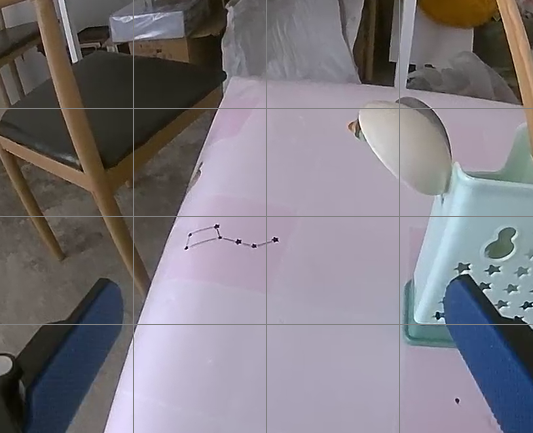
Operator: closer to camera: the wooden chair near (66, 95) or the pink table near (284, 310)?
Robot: the pink table
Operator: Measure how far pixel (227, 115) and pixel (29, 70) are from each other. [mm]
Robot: 1529 mm
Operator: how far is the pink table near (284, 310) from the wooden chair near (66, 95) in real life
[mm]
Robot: 381 mm
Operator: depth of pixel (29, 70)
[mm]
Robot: 1501 mm
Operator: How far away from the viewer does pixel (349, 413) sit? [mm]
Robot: 223 mm
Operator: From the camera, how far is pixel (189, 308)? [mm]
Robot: 287 mm
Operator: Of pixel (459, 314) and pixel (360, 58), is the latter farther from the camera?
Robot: yes
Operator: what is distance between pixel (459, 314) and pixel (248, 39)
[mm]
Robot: 1395 mm
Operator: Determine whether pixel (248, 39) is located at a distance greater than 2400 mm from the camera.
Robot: no
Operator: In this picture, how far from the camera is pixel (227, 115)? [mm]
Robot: 492 mm
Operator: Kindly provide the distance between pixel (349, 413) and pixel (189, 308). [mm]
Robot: 134 mm
